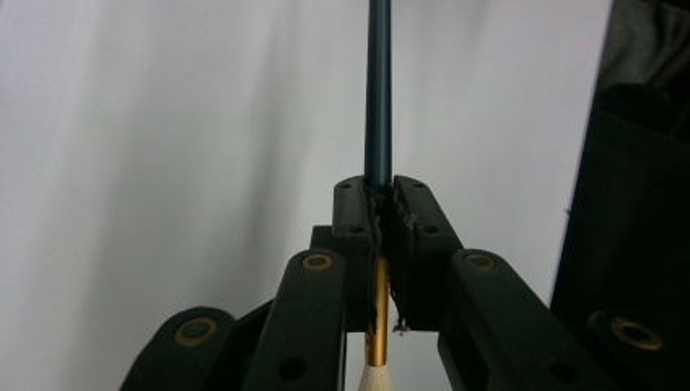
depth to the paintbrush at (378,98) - 89 millimetres.
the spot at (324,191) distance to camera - 195 millimetres.
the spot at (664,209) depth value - 221 millimetres.
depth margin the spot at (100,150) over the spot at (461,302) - 117 millimetres.
